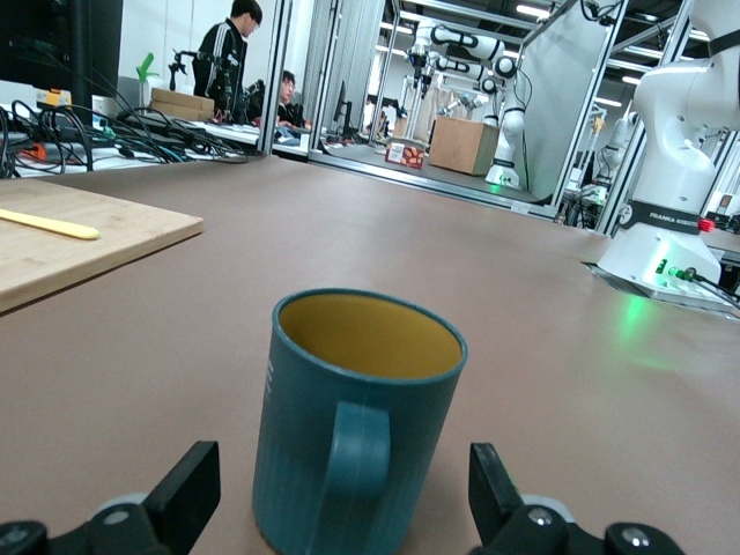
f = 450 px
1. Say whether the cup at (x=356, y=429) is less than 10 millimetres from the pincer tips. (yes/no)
no
